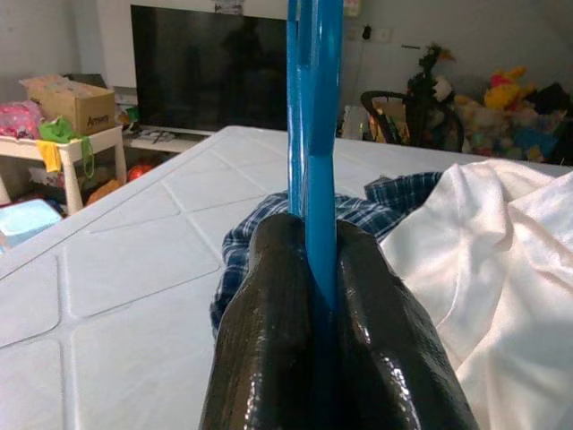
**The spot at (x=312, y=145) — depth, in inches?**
3.2 in

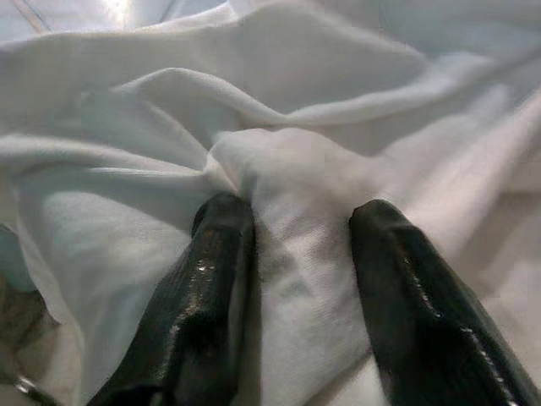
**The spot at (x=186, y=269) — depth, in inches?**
2.6 in

